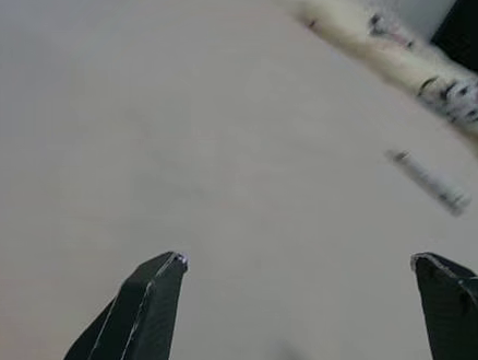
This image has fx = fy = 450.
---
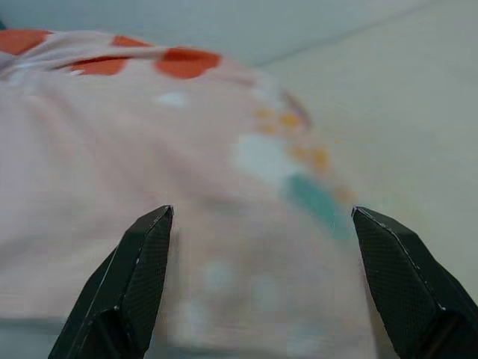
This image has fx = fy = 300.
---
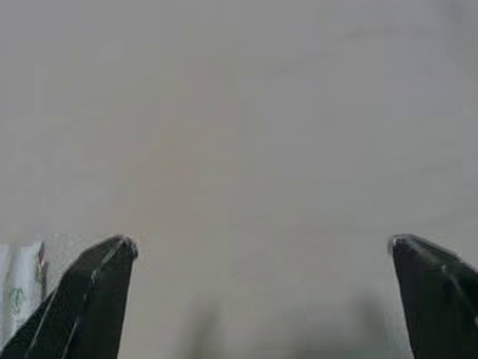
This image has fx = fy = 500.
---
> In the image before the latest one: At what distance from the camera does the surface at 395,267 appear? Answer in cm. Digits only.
8.4
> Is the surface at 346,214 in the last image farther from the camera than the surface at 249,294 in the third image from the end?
no
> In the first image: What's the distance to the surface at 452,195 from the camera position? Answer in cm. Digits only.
62.4
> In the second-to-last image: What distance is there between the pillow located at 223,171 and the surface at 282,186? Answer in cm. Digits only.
2.5
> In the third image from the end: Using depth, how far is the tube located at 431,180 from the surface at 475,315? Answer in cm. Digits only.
61.3
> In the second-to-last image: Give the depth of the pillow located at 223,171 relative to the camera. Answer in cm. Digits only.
12.3
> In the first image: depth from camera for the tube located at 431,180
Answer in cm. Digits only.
64.3
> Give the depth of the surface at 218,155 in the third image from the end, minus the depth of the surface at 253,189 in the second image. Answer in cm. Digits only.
35.2
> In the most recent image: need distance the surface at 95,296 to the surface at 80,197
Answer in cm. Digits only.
21.4
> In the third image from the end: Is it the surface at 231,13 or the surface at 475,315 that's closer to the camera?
surface at 475,315
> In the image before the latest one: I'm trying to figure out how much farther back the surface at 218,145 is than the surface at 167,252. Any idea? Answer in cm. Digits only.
3.8
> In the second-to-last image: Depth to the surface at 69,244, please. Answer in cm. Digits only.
10.7
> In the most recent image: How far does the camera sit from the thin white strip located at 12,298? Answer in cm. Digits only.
25.1
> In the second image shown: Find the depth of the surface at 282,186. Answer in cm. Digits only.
12.4
